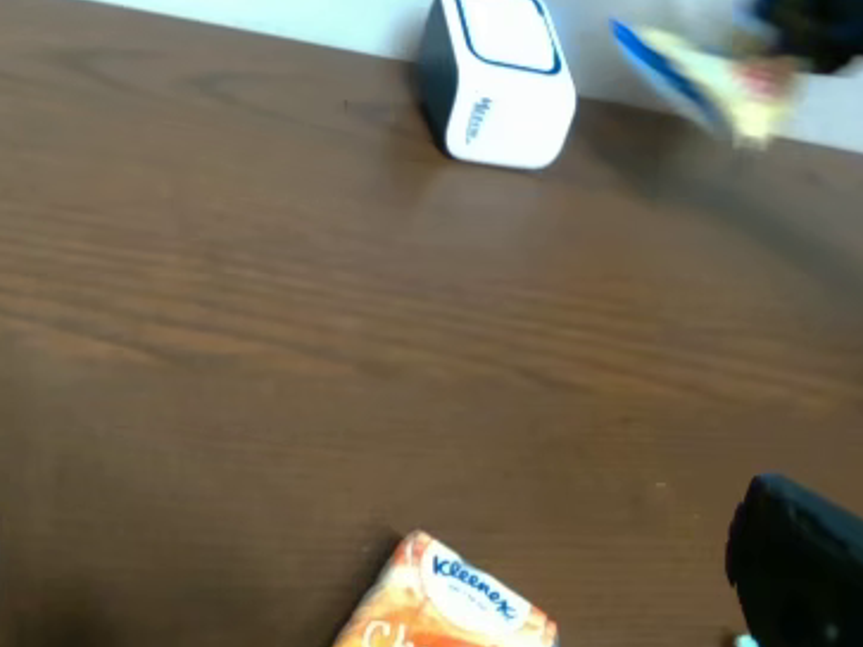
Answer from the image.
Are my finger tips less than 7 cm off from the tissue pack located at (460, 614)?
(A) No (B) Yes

A

